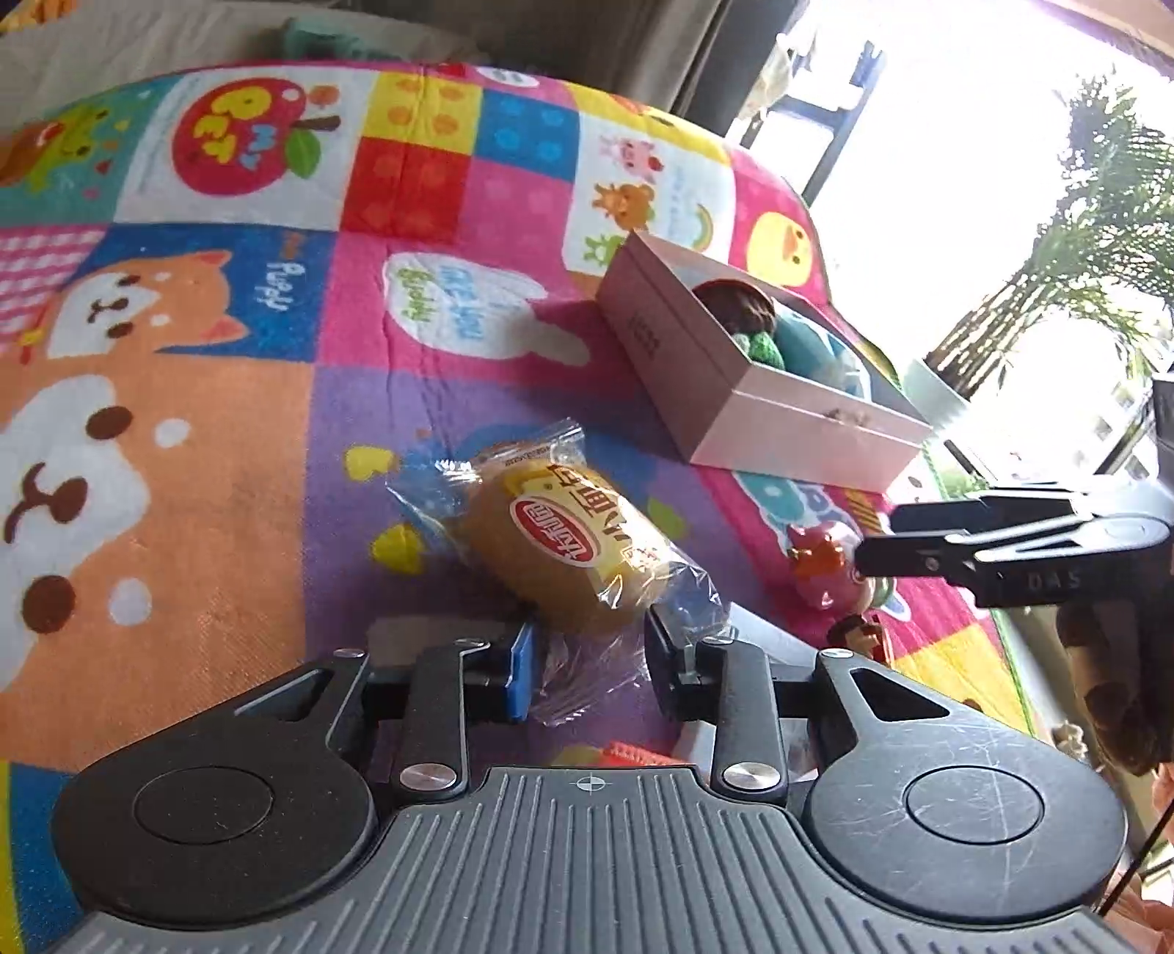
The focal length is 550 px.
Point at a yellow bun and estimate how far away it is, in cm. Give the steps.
Pixel: (527, 525)
Edges: (518, 595), (615, 491)
Span in the image = √((615 - 518)² + (595 - 491)²) = 142 px
True span ≈ 3.8 cm
Depth = focal length × true span / span in the image = 550 × 3.8 / 142 = 14.7 cm
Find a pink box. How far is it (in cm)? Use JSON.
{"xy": [731, 412], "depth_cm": 28.0}
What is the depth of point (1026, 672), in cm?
29.7
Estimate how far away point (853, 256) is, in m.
2.316
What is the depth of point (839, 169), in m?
2.280
